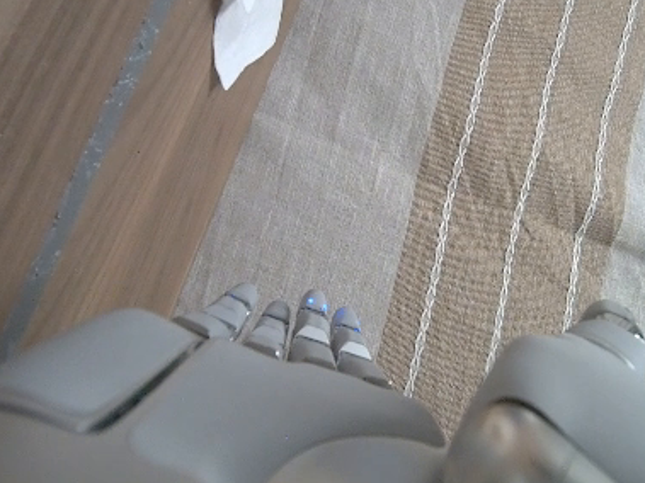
Operator: Would you say pixel (257, 159) lies more than 35cm from where the camera is?
Robot: Yes.
Operator: How far is pixel (605, 257) from pixel (511, 295) (centimeters)? No need to be exact.
Robot: Approximately 17cm.
Operator: Which is more close to camera, pixel (118, 5) or pixel (577, 107)?
Robot: Pixel (118, 5).
Operator: pixel (511, 295) further than 20cm from cam
Robot: Yes.
Operator: Between pixel (508, 106) and pixel (169, 85), which is nearer the lens?
Robot: Pixel (169, 85).
